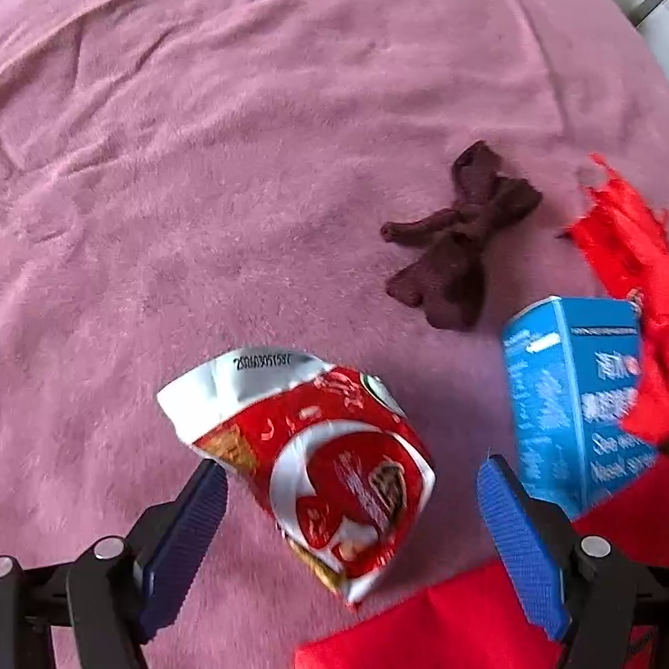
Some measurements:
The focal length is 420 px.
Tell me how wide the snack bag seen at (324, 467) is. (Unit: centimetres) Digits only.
5.5
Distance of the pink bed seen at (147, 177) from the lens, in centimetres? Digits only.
15.4
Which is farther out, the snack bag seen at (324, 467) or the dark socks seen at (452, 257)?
dark socks
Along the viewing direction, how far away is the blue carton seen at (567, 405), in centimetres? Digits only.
13.7
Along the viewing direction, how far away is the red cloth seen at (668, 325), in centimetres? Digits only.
13.6
